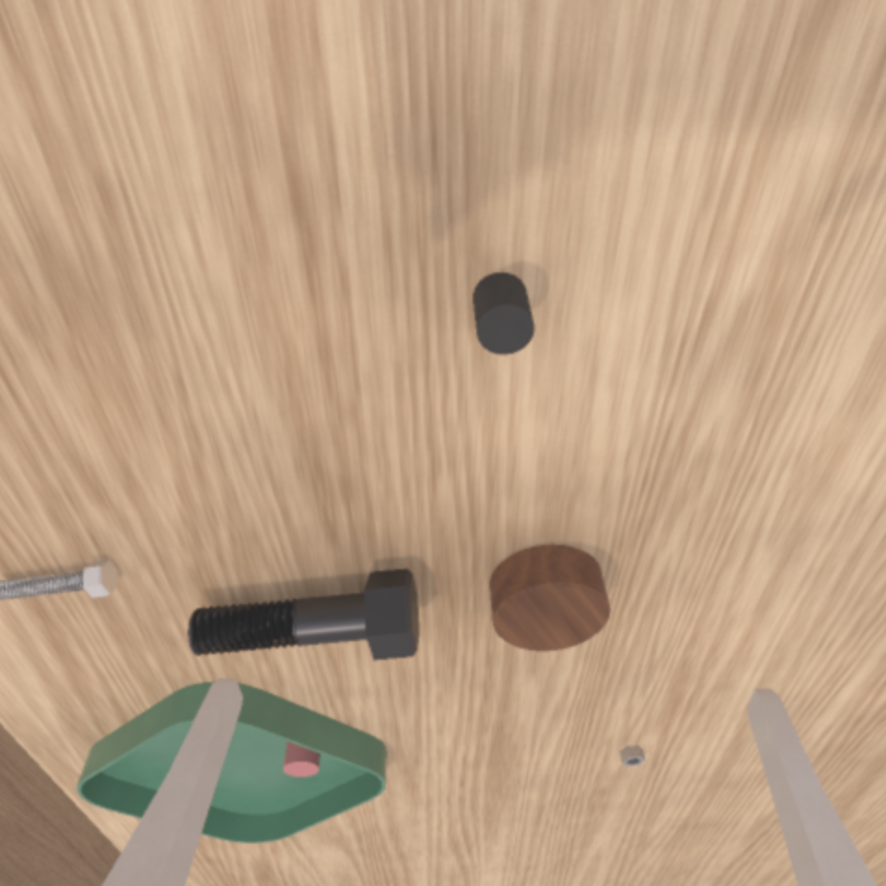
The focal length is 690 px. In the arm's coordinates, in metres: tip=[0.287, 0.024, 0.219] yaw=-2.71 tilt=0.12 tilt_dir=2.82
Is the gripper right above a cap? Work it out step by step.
Cap: at (503, 314)
Going straight down, the gripper lands at: (459, 295)
Offset right in the picture ≈ 0.011 m
Offset up in the picture ≈ 0.005 m (measured in the arm's xy plane; from this camera angle, the point appears below the landing spot)
Picture right, in the arm's axes = (cos(yaw), sin(yaw)) = (cos(-2.71), sin(-2.71)) = (-0.908, -0.418)
Picture up, in the arm's axes = (-sin(yaw), cos(yaw)) = (0.418, -0.908)
Move = offset right × picture right + offset up × picture up = 0.011 × (-0.908, -0.418) + 0.005 × (0.418, -0.908) = (-0.008, -0.009) m
Goal = tip + move = (0.287, 0.024) + (-0.008, -0.009) = (0.279, 0.015) m
Distance to move = √((-0.008)² + (-0.009)²) = 0.012 m
Lined up (within 0.02 m)? 0.012 < 0.02, so yes
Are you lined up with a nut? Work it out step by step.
Nut: at (632, 755)
Going straight down, the gripper lands at: (459, 295)
Offset right in the picture ≈ 0.096 m
Offset up in the picture ≈ -0.316 m
Picture right, in the arm's axes = (cos(yaw), sin(yaw)) = (cos(-2.71), sin(-2.71)) = (-0.908, -0.418)
Picture up, in the arm's axes = (-sin(yaw), cos(yaw)) = (0.418, -0.908)
Move = offset right × picture right + offset up × picture up = 0.096 × (-0.908, -0.418) + (-0.316) × (0.418, -0.908) = (-0.219, 0.247) m
Goal = tip + move = (0.287, 0.024) + (-0.219, 0.247) = (0.068, 0.271) m
Distance to move = √((-0.219)² + 0.247²) = 0.330 m
Lined up (within 0.02 m)? 0.330 ≥ 0.02, so no
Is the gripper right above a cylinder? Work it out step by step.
Cylinder: at (549, 597)
Going straight down, the gripper lands at: (459, 295)
Offset right in the picture ≈ 0.031 m
Offset up in the picture ≈ -0.126 m
Picture right, in the arm's axes = (cos(yaw), sin(yaw)) = (cos(-2.71), sin(-2.71)) = (-0.908, -0.418)
Picture up, in the arm's axes = (-sin(yaw), cos(yaw)) = (0.418, -0.908)
Move = offset right × picture right + offset up × picture up = 0.031 × (-0.908, -0.418) + (-0.126) × (0.418, -0.908) = (-0.081, 0.101) m
Goal = tip + move = (0.287, 0.024) + (-0.081, 0.101) = (0.206, 0.125) m
Distance to move = √((-0.081)² + 0.101²) = 0.129 m
Lined up (within 0.02 m)? 0.129 ≥ 0.02, so no
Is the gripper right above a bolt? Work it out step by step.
Bolt: at (317, 621)
Going straight down, the gripper lands at: (459, 295)
Offset right in the picture ≈ -0.061 m
Offset up in the picture ≈ -0.133 m
Picture right, in the arm's axes = (cos(yaw), sin(yaw)) = (cos(-2.71), sin(-2.71)) = (-0.908, -0.418)
Picture up, in the arm's axes = (-sin(yaw), cos(yaw)) = (0.418, -0.908)
Move = offset right × picture right + offset up × picture up = -0.061 × (-0.908, -0.418) + (-0.133) × (0.418, -0.908) = (0.000, 0.146) m
Goal = tip + move = (0.287, 0.024) + (0.000, 0.146) = (0.287, 0.170) m
Distance to move = √(0.000² + 0.146²) = 0.146 m
Lined up (within 0.02 m)? 0.146 ≥ 0.02, so no
